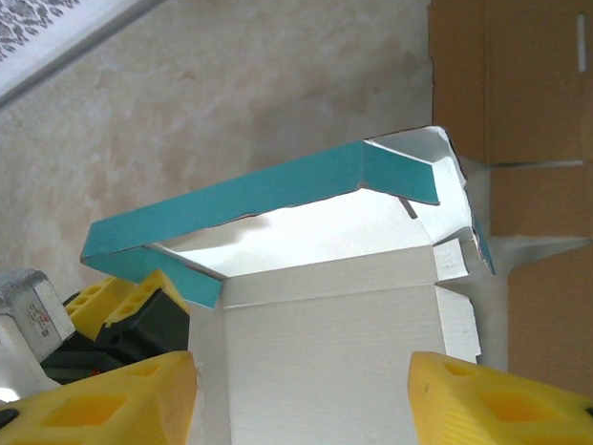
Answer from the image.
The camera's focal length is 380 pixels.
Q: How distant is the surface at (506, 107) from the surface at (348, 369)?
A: 21.4 centimetres
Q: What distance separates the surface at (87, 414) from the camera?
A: 7.1 centimetres
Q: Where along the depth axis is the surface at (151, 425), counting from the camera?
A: 6.8 centimetres
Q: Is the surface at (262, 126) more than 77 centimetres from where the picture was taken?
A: nope
